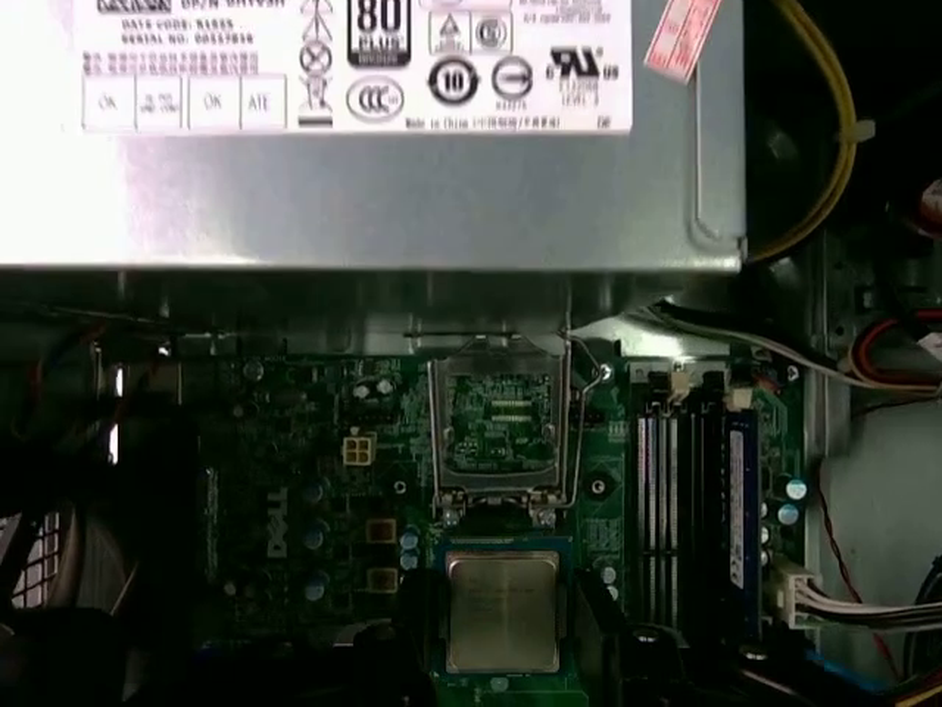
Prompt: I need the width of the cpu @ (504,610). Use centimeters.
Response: 2.8

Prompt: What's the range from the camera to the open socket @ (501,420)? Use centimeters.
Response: 22.3

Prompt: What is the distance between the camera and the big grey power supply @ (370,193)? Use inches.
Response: 3.2

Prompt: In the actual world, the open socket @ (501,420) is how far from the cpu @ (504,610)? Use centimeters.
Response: 8.3

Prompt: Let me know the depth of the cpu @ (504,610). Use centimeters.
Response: 15.2

